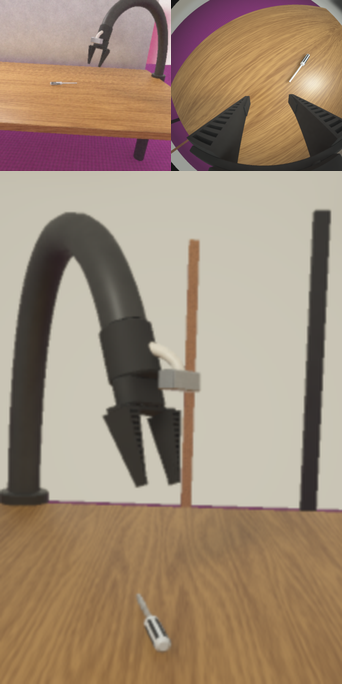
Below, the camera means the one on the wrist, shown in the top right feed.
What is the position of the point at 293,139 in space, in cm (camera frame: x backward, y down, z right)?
(-20.9, 20.9, 13.6)

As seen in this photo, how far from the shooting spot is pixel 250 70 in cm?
22.8

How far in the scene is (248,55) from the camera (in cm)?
23.1

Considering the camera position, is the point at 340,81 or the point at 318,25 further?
the point at 318,25

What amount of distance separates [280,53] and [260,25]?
5.92 inches

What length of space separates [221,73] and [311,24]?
19.93 inches

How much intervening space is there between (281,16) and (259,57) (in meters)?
0.267

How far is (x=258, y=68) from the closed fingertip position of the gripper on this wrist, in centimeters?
14.2

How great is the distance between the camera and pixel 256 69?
0.746ft

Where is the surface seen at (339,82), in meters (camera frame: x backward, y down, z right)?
(-0.213, -0.018, 0.428)

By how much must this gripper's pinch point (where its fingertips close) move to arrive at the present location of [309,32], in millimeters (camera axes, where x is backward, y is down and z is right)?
(-124, -281, 227)

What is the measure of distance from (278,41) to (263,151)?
1.390ft

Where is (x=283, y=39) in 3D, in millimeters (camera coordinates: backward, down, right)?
(-231, -171, 97)

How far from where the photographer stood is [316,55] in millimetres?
224

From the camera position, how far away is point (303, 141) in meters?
0.206

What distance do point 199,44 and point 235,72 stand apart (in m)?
0.249

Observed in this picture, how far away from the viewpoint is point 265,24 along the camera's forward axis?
9.35 inches

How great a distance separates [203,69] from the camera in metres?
0.234

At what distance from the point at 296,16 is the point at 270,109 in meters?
0.484

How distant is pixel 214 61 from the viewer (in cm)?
23.4

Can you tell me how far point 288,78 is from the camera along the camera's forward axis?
0.731 ft

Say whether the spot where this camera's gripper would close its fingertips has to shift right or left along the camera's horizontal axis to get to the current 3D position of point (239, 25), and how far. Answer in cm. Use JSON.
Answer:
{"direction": "left", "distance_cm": 10.0}
